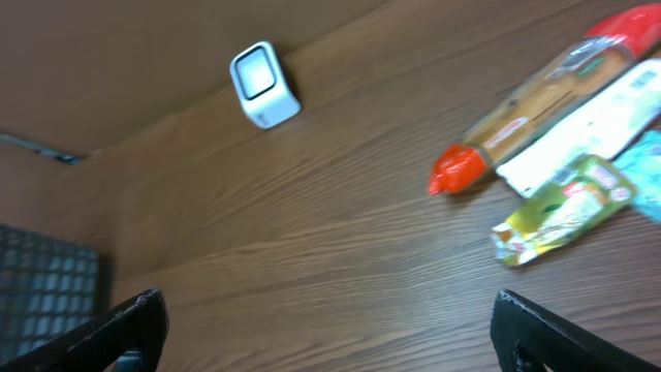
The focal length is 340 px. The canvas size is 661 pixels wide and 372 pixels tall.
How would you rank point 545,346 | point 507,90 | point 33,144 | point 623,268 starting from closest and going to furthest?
point 545,346
point 623,268
point 507,90
point 33,144

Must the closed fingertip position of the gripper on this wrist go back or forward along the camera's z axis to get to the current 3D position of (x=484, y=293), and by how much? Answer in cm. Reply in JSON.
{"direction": "forward", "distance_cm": 29.1}

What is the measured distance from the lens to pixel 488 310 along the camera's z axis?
0.379 meters

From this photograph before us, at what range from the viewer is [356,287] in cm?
45.8

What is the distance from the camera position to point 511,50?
467 mm

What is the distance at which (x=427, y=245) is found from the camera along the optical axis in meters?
0.434

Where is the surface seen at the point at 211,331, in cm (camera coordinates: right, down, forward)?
(-19.1, 24.0, 54.7)

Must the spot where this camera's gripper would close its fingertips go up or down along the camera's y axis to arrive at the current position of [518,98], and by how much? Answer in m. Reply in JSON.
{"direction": "up", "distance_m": 0.138}

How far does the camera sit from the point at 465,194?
1.418 ft

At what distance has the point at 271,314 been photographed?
506 mm

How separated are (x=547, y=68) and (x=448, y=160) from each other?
0.162m

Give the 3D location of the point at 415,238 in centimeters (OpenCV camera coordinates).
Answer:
(11.7, 7.1, 44.4)

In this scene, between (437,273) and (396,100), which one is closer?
(437,273)

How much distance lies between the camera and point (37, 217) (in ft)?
3.148

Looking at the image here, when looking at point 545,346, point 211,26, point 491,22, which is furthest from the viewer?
point 211,26

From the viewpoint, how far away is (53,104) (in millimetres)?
767

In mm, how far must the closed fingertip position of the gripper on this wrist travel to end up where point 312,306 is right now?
410

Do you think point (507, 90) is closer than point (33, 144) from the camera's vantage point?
Yes

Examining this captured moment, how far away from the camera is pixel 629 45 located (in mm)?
357

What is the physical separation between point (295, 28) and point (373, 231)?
1.376 ft

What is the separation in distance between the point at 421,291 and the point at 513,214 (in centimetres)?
14.3

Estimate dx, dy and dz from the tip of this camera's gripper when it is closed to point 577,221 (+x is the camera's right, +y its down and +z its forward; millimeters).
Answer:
(241, 1, 225)

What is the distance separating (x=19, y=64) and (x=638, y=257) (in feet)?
3.366

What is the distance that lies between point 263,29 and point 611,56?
533mm

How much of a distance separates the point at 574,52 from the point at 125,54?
2.441 feet

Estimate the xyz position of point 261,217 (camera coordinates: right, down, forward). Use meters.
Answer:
(-0.112, 0.056, 0.575)

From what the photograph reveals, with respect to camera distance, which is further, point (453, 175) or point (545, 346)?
point (453, 175)
